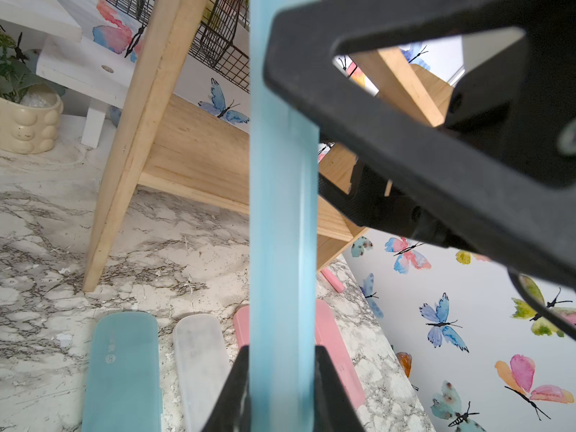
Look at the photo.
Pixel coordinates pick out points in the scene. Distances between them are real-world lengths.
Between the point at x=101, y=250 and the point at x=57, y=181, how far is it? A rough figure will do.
21 centimeters
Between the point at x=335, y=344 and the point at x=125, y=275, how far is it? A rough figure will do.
44 centimeters
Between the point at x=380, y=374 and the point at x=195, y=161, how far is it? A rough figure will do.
63 centimeters
